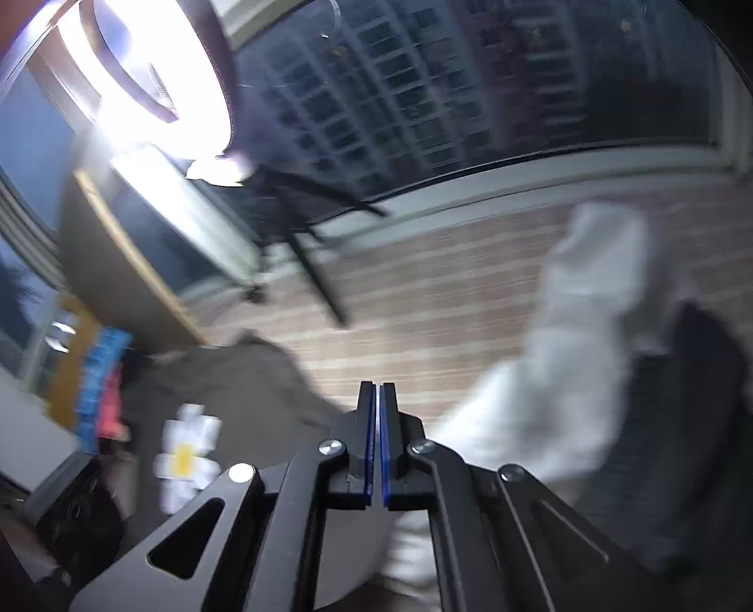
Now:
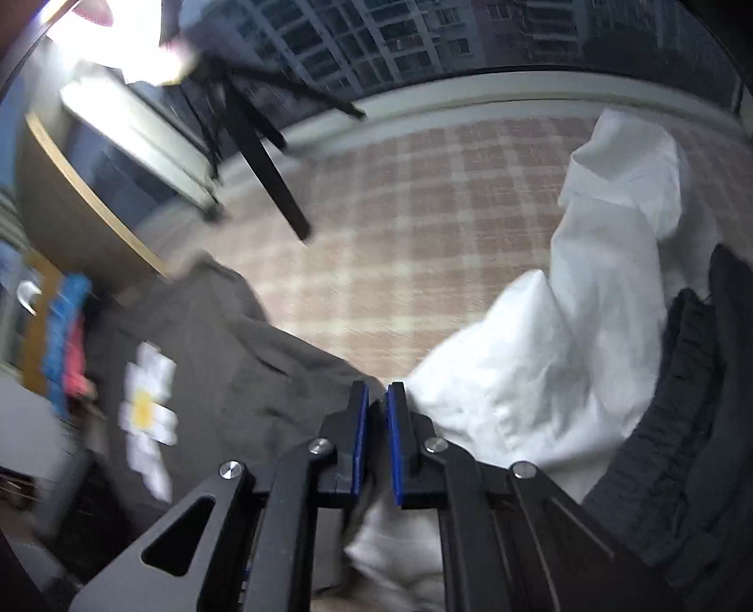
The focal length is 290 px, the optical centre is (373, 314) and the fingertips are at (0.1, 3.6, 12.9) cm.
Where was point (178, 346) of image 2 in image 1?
[222, 406]
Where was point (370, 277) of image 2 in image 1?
[394, 361]
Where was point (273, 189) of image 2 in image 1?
[312, 276]
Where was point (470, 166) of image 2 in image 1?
[479, 263]
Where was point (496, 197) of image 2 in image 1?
[497, 291]
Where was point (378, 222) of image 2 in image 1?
[400, 315]
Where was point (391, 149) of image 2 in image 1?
[414, 246]
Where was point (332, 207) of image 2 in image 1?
[363, 301]
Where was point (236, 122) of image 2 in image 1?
[281, 216]
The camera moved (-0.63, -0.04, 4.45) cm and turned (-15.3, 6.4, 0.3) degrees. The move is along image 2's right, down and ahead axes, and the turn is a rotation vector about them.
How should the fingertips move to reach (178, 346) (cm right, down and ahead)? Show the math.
Match in image 1: (222, 406)
Lens distortion: too large to triangulate
Depth by eye ~ 26.4 cm
Right of the camera ~ -21.5 cm
Down from the camera ~ 3.5 cm
From the fingertips = (right, down, depth) - fingertips = (-21.5, 3.5, 26.4) - (0.1, 3.6, 12.9) = (-21.6, -0.1, 13.5) cm
If I closed now, would that point be between the fingertips? no
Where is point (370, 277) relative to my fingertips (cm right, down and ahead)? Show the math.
Match in image 1: (394, 361)
Lens distortion: small
With the camera's turn undone = (394, 361) rotated by (15.3, -6.4, -0.3) degrees = (361, 283)
Disparity in x = 361 - 370 = -9 px, too small to triangulate
Depth by eye ~ 19.0 cm
Right of the camera = (x - centre x) * depth / focal length = (370 - 373) * 19.0 / 290 = -0.2 cm
Down from the camera = (y - centre y) * depth / focal length = (277 - 314) * 19.0 / 290 = -2.4 cm
From the fingertips = (right, down, depth) - fingertips = (-0.2, -2.4, 19.0) - (0.1, 3.6, 12.9) = (-0.3, -6.0, 6.1) cm
If I closed now, would that point be between the fingertips? no
